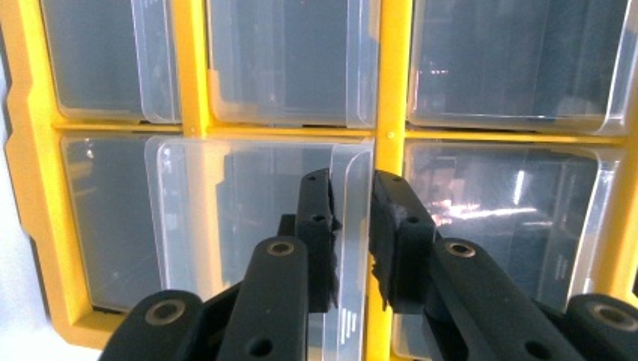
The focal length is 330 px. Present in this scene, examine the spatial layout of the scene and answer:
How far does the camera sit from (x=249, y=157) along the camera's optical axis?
160 millimetres

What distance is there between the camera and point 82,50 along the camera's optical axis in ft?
0.558

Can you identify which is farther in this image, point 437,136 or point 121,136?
point 121,136

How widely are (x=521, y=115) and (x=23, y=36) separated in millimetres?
242

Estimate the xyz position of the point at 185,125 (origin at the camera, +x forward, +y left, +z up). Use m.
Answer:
(0.161, 0.066, 0.027)

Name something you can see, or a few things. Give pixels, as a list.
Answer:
- clear drawer (256, 226)

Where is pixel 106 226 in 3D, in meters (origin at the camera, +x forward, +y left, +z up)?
(0.191, 0.125, -0.027)

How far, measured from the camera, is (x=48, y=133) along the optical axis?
0.587ft

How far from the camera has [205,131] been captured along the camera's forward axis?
0.532 feet

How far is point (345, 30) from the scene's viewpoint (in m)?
0.140

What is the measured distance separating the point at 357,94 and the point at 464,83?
46 mm

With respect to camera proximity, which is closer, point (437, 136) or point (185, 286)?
point (437, 136)

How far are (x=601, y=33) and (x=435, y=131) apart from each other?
0.221ft

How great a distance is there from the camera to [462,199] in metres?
0.150

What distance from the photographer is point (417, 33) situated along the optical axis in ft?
0.453

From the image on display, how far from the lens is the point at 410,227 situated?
75mm

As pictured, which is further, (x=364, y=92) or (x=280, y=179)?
(x=280, y=179)

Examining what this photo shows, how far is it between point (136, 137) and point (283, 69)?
3.47 inches
